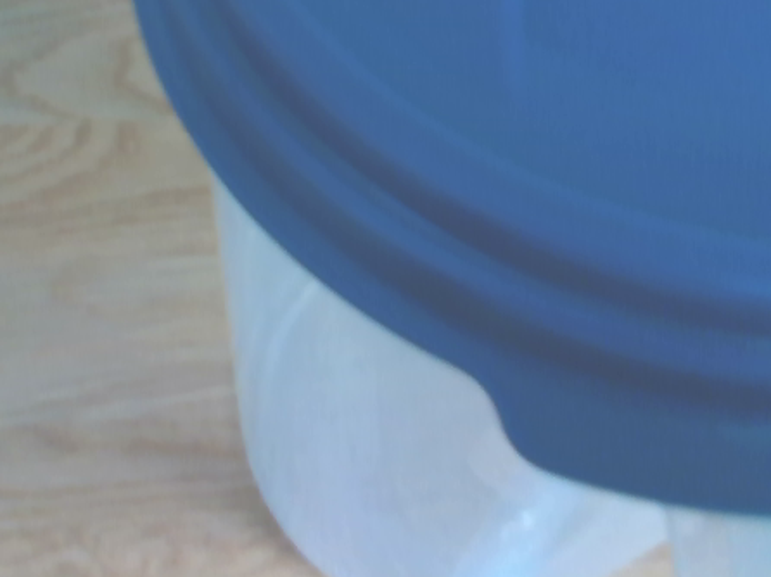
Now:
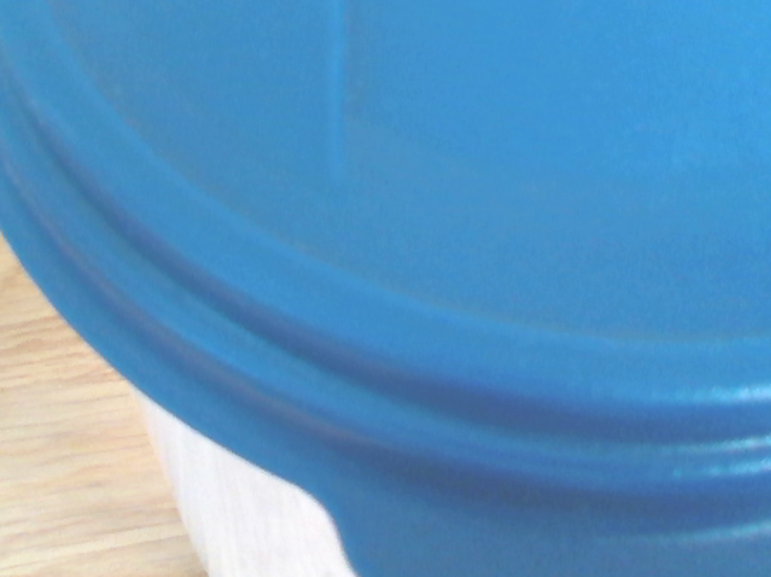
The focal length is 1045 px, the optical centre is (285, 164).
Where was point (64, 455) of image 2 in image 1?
[160, 318]
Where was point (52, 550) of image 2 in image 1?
[150, 400]
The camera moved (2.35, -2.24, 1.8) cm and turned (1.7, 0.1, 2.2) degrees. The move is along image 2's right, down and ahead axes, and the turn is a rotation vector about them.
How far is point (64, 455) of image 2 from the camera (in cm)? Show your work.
Same point in image 1: (160, 318)
Lens distortion: small
Without the rotation = (160, 318) rotated by (-1.7, -0.1, -2.2) degrees = (164, 355)
Parallax in x = 164 - 64 = 100 px
Pixels from centre = 164 - 285 = -121 px
Depth = (focal length * move right - pixels from centre * move ahead) / parallax = (1045 * 2.35 - (-121) * 1.8) / 100 = (2455.75 - (-217.8)) / 100 = 2673.55 / 100 = 26.7 cm
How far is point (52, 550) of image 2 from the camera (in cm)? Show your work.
Same point in image 1: (150, 400)
Lens distortion: small
Without the rotation = (150, 400) rotated by (-1.7, -0.1, -2.2) degrees = (157, 438)
Parallax in y = 438 - 550 = -112 px
Pixels from centre = 438 - 164 = 274 px
Depth = (focal length * move down - pixels from centre * move ahead) / parallax = (1045 * (-2.24) - 274 * 1.8) / (-112) = (-2340.8 - 493.2) / (-112) = -2834 / (-112) = 25.3 cm
